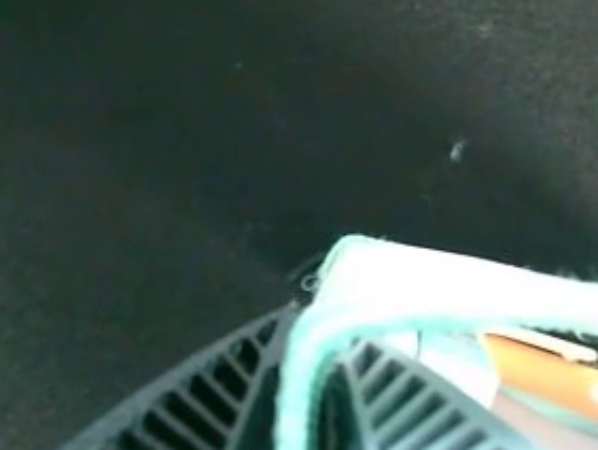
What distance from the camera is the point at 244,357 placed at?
5.38 inches

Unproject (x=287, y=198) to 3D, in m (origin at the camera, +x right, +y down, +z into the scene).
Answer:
(-0.003, -0.007, 0.257)

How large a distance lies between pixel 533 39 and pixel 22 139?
13.8 centimetres

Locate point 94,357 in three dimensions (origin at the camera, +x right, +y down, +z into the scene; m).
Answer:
(-0.052, 0.034, 0.252)

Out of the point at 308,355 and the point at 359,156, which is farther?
the point at 359,156

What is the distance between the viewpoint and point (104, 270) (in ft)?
0.826

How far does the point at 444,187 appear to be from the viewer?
0.262m

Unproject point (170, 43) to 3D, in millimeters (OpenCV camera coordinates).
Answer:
(-33, -47, 252)

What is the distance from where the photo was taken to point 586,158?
0.867 ft

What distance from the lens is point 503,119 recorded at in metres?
0.262

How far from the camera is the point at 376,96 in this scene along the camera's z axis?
0.848 feet

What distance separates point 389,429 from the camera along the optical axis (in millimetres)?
109

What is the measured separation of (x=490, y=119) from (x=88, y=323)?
11.9 centimetres

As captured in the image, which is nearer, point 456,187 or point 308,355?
point 308,355

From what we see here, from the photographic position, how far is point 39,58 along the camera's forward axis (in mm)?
248

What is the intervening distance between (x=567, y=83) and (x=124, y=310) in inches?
5.30

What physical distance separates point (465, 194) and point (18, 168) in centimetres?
11.7

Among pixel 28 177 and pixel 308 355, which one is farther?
pixel 28 177

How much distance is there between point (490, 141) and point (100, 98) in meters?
0.104

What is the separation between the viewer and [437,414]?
110mm

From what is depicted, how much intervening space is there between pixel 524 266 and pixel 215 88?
9.8cm
